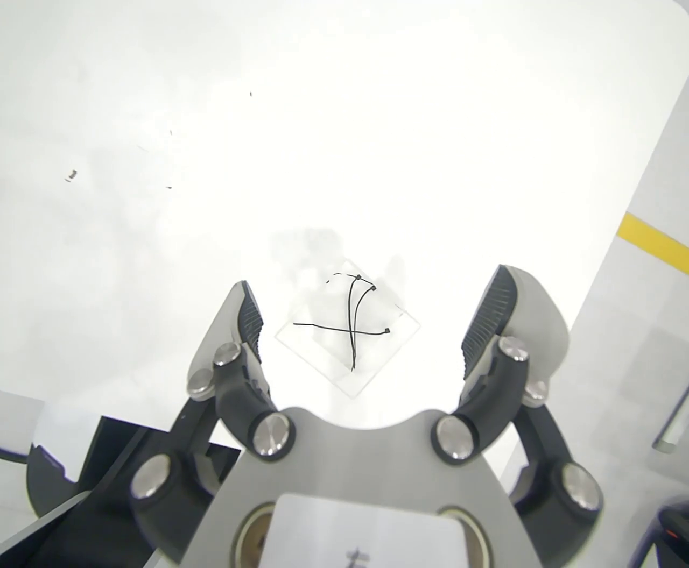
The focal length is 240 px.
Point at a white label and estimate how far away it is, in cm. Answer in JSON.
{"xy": [312, 531], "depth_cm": 4.3}
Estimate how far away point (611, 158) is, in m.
0.26
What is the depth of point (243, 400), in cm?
6.8
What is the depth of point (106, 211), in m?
0.22
